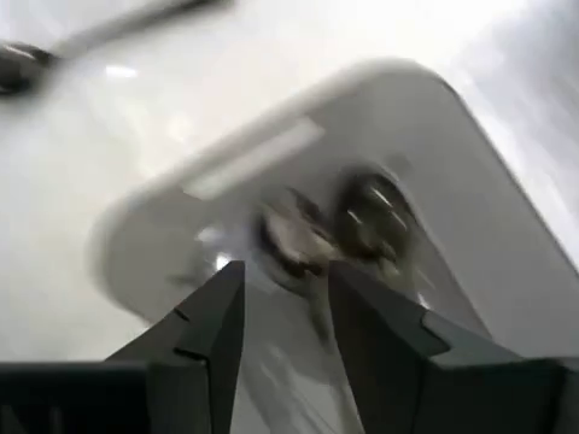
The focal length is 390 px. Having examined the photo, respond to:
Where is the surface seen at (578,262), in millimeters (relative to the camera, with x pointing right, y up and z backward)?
(141, -22, -202)

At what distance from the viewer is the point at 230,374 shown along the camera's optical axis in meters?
0.080

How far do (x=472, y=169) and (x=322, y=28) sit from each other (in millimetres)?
116

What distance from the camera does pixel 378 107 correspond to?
0.222 metres

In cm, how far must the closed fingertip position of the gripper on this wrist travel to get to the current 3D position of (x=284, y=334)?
10.7

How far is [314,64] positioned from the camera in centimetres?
22.9

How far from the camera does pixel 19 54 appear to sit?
0.229m

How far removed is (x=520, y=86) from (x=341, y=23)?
0.103 meters

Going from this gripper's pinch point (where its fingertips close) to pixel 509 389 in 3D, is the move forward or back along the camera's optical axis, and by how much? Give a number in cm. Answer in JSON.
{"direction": "back", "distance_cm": 6.5}

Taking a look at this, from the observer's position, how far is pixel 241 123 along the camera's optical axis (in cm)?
22.8

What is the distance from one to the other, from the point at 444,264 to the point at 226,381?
160 millimetres

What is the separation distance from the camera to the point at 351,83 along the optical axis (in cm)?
22.5

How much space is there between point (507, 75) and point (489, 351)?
202mm

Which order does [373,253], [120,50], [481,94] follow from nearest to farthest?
[373,253], [481,94], [120,50]

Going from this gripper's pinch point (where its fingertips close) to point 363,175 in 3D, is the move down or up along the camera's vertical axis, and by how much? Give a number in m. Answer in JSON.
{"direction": "up", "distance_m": 0.040}

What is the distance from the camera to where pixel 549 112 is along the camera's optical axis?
0.213m

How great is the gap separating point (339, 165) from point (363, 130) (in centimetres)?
2.4

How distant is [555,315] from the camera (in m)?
0.185

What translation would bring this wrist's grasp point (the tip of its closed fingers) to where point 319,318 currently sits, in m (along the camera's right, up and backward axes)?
(0.012, -0.035, -0.096)

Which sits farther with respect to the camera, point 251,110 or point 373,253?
point 251,110

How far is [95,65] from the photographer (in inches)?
9.54

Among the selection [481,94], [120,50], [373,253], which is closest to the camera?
[373,253]

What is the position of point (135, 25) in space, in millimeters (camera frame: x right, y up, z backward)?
(-99, 123, -244)

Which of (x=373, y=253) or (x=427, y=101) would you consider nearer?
(x=373, y=253)

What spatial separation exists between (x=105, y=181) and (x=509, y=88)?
0.769ft

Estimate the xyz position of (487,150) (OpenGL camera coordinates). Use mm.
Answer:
(104, 35, -214)
